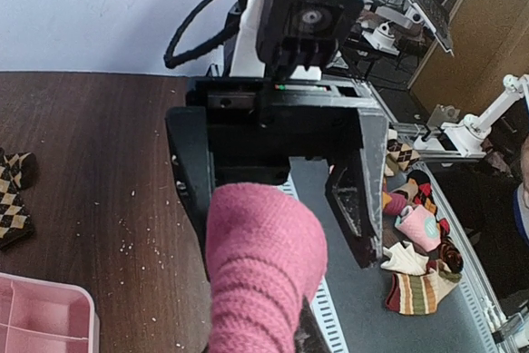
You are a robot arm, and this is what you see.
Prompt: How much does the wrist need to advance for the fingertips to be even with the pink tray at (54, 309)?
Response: 5.2 in

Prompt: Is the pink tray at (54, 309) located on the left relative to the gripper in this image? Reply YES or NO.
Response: YES

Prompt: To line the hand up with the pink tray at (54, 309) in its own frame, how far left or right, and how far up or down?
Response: left by 11.8 in and down by 10.3 in

